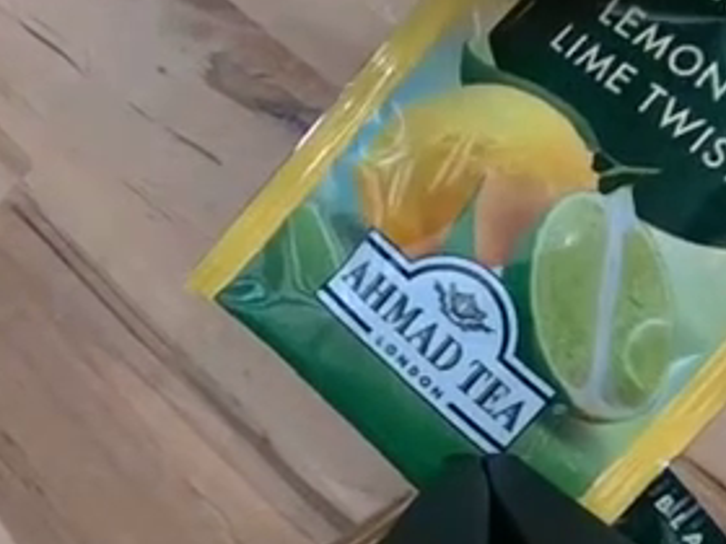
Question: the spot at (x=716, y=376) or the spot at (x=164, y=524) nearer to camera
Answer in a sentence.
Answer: Of the spot at (x=716, y=376) and the spot at (x=164, y=524), the shallower in depth is the spot at (x=716, y=376).

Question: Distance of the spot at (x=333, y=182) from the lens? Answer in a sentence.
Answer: From where the picture was taken, the spot at (x=333, y=182) is about 0.115 m away.

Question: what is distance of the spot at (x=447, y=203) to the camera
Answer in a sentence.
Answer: Measured from the camera, the spot at (x=447, y=203) is 0.108 m away.

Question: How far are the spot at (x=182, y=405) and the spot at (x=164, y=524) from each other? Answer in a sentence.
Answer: In the real scene, the spot at (x=182, y=405) and the spot at (x=164, y=524) are separated by 0.017 m, point to point.

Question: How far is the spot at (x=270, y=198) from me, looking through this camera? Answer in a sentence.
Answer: The camera's distance to the spot at (x=270, y=198) comes out to 0.120 m.

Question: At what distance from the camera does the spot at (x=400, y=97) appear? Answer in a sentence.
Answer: The range from the camera to the spot at (x=400, y=97) is 0.114 m.

